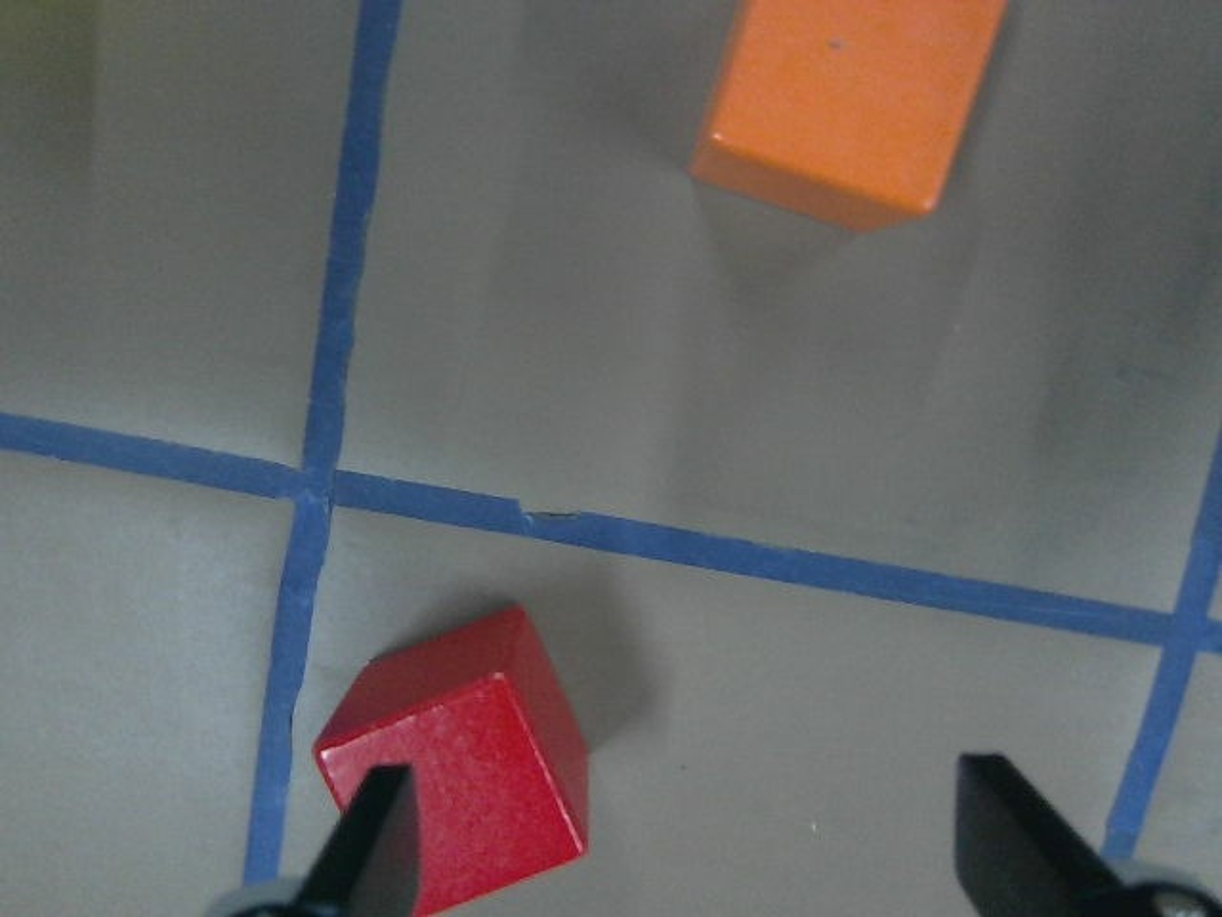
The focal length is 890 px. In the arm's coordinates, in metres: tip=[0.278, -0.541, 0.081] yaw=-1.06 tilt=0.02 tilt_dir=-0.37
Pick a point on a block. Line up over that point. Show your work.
Block: pixel (842, 96)
Where the gripper would land: (653, 636)
Error right in the picture ≈ 0.037 m
Error up in the picture ≈ 0.128 m
Picture right, in the arm's axes = (cos(yaw), sin(yaw)) = (cos(-1.06), sin(-1.06)) = (0.489, -0.872)
Picture up, in the arm's axes = (-sin(yaw), cos(yaw)) = (0.872, 0.489)
Move = error right × picture right + error up × picture up = 0.037 × (0.489, -0.872) + 0.128 × (0.872, 0.489) = (0.130, 0.030) m
Target = tip + move = (0.278, -0.541) + (0.130, 0.030) = (0.408, -0.511) m
Distance to move = √(0.130² + 0.030²) = 0.133 m
Lined up before moving (within 0.02 m)? 0.133 ≥ 0.02, so no
